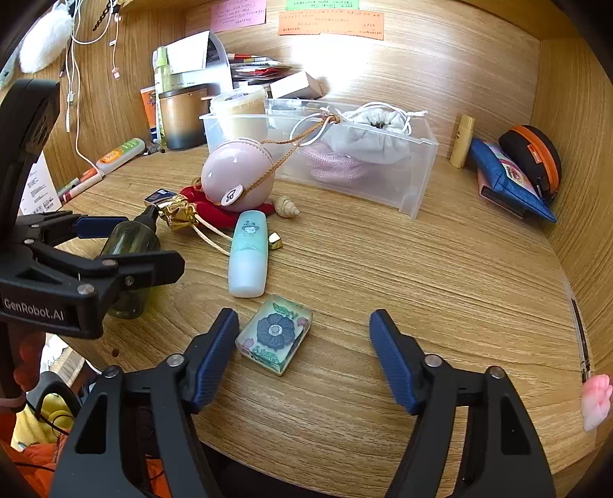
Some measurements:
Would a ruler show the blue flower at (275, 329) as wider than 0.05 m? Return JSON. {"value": false}
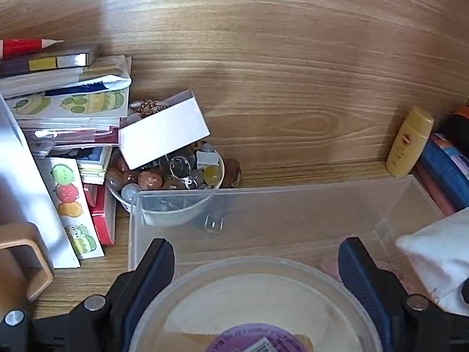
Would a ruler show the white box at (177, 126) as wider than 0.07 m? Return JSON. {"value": false}
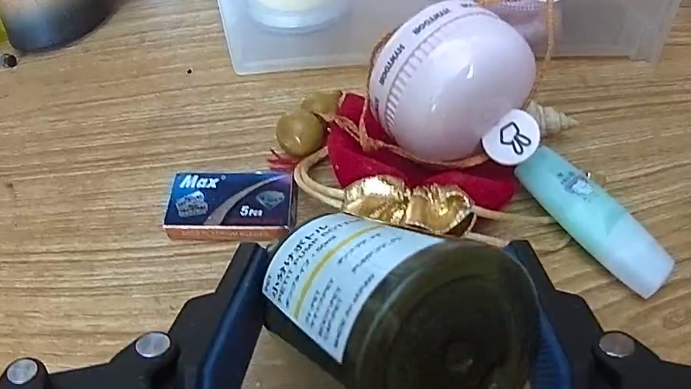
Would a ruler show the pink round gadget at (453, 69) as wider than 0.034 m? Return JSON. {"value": true}
